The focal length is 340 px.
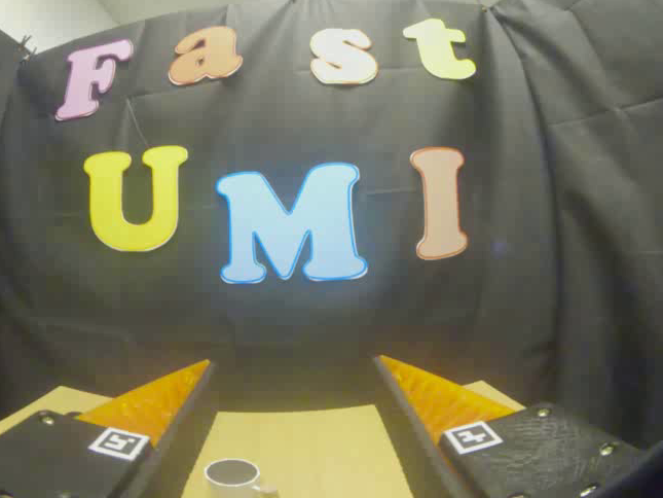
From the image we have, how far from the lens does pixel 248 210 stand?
76.0cm

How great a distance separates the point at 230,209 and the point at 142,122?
393 millimetres

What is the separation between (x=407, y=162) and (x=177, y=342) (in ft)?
2.589

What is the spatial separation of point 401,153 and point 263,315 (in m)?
0.578

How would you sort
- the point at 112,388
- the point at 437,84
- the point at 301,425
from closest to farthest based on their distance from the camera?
the point at 301,425, the point at 112,388, the point at 437,84

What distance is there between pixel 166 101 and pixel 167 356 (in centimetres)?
78.7

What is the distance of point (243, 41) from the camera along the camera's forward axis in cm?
79.2

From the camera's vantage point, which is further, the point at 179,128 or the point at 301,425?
the point at 179,128

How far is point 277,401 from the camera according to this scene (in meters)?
0.763

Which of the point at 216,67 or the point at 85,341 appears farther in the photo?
the point at 216,67

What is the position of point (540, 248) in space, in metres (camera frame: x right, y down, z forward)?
(0.571, 0.018, 0.775)

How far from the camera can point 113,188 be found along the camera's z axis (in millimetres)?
708

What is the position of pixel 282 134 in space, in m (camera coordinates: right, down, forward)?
(-0.123, -0.331, 0.789)

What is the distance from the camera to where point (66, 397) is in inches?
22.31

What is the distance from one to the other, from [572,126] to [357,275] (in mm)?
778

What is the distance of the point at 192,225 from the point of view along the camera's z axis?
746mm

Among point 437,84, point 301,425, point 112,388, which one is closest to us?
point 301,425

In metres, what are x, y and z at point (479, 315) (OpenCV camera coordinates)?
(0.409, 0.216, 0.835)

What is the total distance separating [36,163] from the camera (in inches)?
25.90

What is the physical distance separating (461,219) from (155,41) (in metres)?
1.112

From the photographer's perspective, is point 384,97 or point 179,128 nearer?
point 179,128

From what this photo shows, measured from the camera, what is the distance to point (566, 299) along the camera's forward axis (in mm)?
712

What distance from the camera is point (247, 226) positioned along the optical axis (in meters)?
0.759
